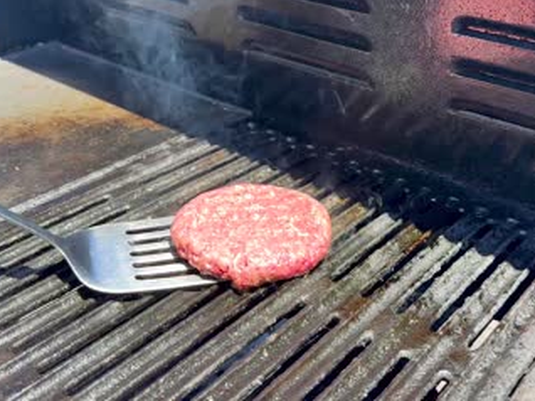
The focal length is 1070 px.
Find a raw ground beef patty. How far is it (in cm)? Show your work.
Position in the image: (253, 233)
Edges: (172, 233), (330, 235)
Span in pixels = sqrt((330 - 172)**2 + (235 - 233)**2) = 158 px
True span ~ 11.7 cm
Distance from the camera = focal length * true span / span in pixels = 1070 * 11.7 / 158 = 79.2 cm
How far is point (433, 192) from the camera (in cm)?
91.3
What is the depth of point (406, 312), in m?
0.763
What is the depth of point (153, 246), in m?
0.803
